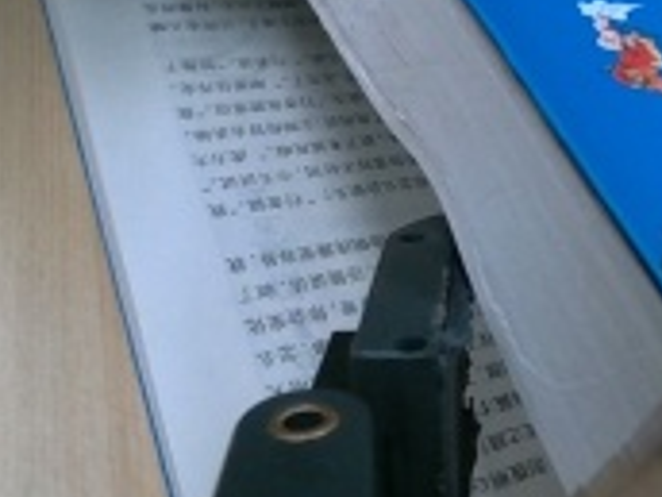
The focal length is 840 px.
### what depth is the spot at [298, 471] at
0.065 m or so.

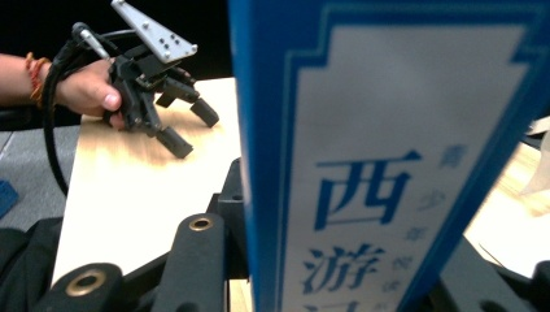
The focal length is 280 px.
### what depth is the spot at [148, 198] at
0.286 m or so.

